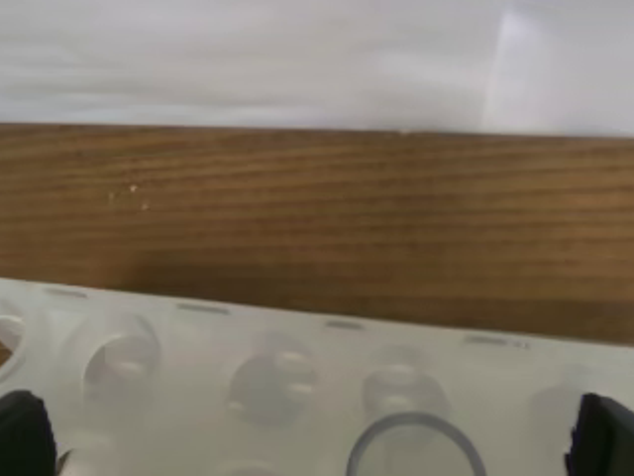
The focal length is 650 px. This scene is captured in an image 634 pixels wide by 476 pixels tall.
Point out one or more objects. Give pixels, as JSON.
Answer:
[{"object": "clear plastic rack", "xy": [270, 397]}]

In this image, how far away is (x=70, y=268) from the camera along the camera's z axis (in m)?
0.260

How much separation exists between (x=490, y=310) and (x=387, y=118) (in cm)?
9.6

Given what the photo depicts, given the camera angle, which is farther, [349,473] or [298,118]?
[298,118]

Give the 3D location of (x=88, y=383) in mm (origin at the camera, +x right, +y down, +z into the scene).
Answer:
(-48, 30, 134)

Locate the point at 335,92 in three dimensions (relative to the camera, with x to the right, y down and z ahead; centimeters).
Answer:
(0.8, -6.1, 27.1)

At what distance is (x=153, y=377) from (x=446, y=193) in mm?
163

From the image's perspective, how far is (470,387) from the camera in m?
0.125

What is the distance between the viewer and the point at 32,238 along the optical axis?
271mm

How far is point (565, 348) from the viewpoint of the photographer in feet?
0.414

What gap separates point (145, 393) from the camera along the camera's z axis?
132mm

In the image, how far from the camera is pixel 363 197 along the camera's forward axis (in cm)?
26.6

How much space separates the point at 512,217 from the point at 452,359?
0.457 feet

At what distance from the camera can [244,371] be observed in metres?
0.132

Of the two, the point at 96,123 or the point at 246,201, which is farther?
the point at 96,123

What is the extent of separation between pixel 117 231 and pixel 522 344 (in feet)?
0.619

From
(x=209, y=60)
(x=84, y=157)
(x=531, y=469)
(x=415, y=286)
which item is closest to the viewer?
(x=531, y=469)

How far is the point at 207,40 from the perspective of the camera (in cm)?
25.9
